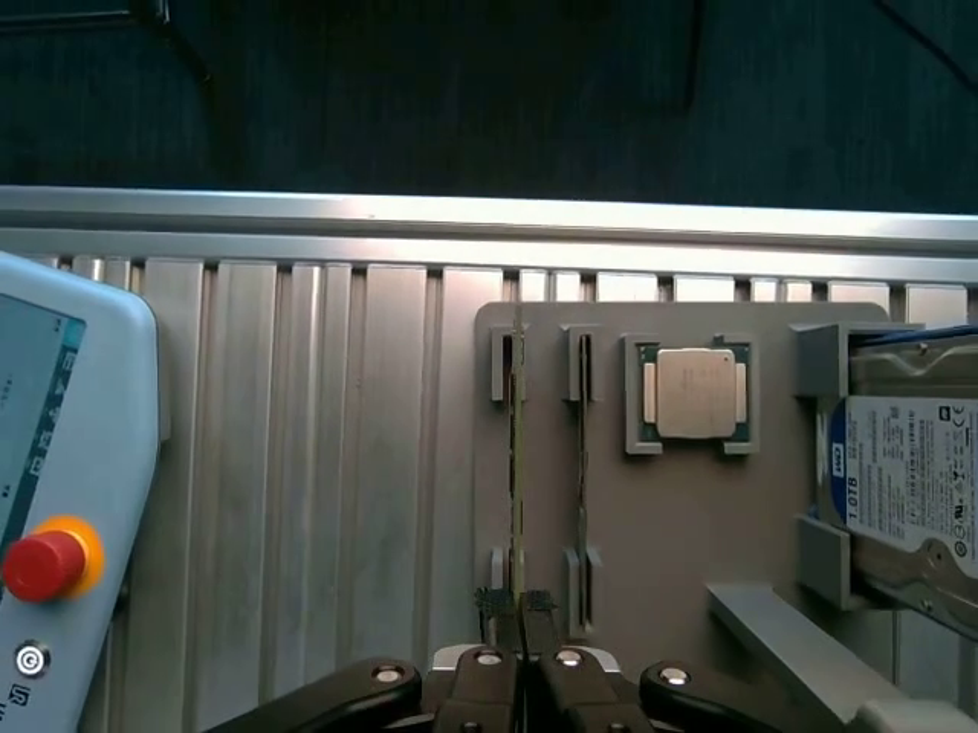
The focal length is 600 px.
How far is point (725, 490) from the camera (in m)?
0.300
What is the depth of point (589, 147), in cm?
118.2
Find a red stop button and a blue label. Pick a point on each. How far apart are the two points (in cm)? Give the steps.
Red stop button: at (42, 564), depth ≈ 25.5 cm
Blue label: at (836, 426), depth ≈ 27.5 cm
Difference in the image plane ≈ 35.6 cm
Depth difference = 27.5 - 25.5 = 2.0 cm
Straight-line distance = √(difference in the image plane² + depth difference²) = √(35.6² + 2.0²) = 35.7 cm
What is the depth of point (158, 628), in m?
0.311
